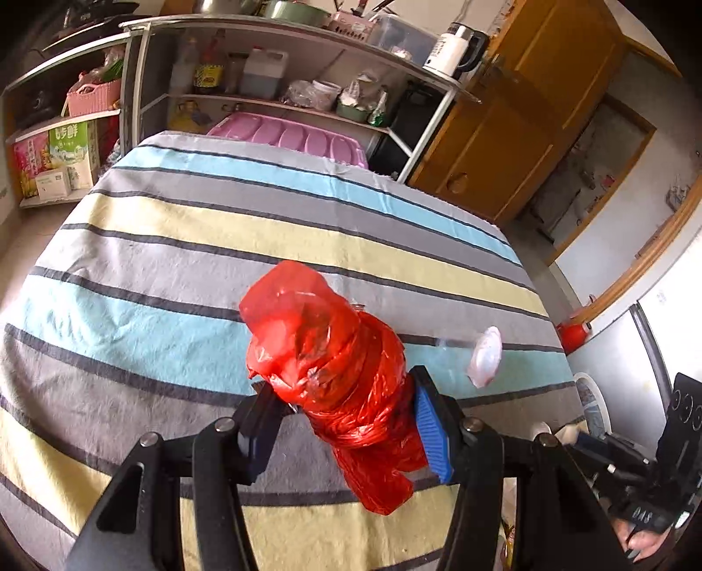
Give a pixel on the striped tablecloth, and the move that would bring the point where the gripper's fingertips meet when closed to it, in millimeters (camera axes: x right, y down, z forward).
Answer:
(175, 272), offset (-114, -54, 23)

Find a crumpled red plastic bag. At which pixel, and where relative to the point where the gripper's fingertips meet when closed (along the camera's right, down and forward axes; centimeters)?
[333, 365], offset (-0.4, -1.4, -4.5)

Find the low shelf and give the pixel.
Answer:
[91, 117]

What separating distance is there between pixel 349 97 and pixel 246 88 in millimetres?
415

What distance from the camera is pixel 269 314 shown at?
0.088 m

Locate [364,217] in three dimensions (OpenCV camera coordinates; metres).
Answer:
(0.018, -0.087, 0.268)

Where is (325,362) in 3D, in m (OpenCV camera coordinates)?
(-0.007, 0.019, 0.085)

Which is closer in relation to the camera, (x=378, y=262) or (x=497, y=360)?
(x=497, y=360)

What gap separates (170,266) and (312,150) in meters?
0.759

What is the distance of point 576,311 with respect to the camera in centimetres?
173.4

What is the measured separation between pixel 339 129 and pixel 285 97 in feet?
0.920

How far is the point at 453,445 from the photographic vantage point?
66mm

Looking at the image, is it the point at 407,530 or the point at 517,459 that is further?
the point at 407,530

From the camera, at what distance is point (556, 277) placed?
200.6cm

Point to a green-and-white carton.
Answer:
(73, 153)

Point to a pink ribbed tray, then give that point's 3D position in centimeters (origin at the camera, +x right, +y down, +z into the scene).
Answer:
[289,135], at (-19.6, -56.7, 78.5)

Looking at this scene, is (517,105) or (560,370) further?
(517,105)

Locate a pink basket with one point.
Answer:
(94, 94)

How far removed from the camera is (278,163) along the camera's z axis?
27.7 cm

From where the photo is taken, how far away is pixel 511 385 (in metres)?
0.208

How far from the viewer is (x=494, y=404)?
0.615 feet

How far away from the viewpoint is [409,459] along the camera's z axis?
0.326 feet

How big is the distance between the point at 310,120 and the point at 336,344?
1.154 m
